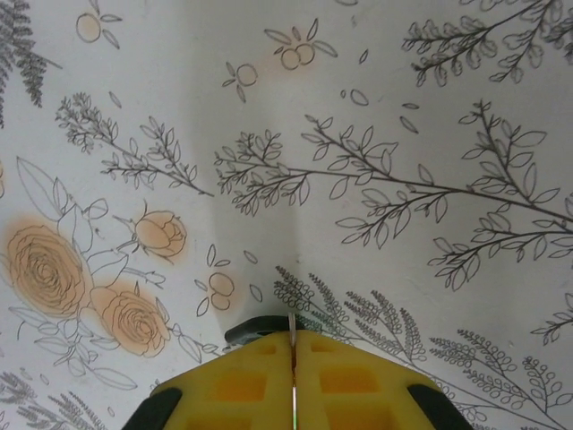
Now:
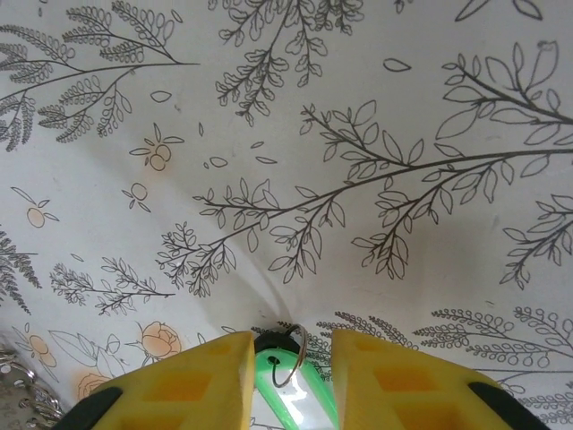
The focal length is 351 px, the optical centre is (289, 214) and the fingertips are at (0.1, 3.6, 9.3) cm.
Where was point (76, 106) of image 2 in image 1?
out of view
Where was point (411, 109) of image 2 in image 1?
[570, 159]
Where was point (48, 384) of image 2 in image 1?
out of view
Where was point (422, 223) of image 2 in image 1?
[506, 255]
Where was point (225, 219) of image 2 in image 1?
[324, 155]
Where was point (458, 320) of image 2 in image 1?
[475, 345]
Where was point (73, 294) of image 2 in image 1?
[81, 135]
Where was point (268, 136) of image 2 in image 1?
[427, 105]
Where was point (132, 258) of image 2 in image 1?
[186, 136]
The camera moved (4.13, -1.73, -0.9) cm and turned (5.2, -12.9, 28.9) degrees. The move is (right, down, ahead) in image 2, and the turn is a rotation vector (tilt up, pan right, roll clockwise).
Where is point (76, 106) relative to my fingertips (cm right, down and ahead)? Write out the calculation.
Match in image 1: out of view, so can't triangulate
Estimated depth ≈ 10.5 cm
Right of the camera = (x - centre x) · depth / focal length = (76 - 289) · 10.5 / 351 = -6.4 cm
Down from the camera = (y - centre y) · depth / focal length = (106 - 214) · 10.5 / 351 = -3.2 cm
Offset = (right, down, depth) - fingertips = (-6.4, -3.2, 10.5) - (0.1, 3.6, 9.3) = (-6.5, -6.8, 1.2) cm
Between the fingers? no
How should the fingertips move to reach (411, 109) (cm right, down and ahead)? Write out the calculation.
Match in image 1: (570, 159)
Lens distortion: small
Without the rotation = (570, 159) rotated by (-5.2, 12.9, -28.9) degrees = (642, 6)
Parallax in x = 642 - 411 = 231 px
Pixels from centre = 642 - 289 = 353 px
Depth = (focal length · move right - pixels from centre · move ahead) / parallax = (351 · 4.13 - 353 · (-0.9)) / 231 = (1449.63 - (-317.7)) / 231 = 1767.33 / 231 = 7.7 cm
Right of the camera = (x - centre x) · depth / focal length = (411 - 289) · 7.7 / 351 = 2.7 cm
Down from the camera = (y - centre y) · depth / focal length = (109 - 214) · 7.7 / 351 = -2.3 cm
Offset = (right, down, depth) - fingertips = (2.7, -2.3, 7.7) - (0.1, 3.6, 9.3) = (2.6, -5.9, -1.6) cm
Between the fingers? no
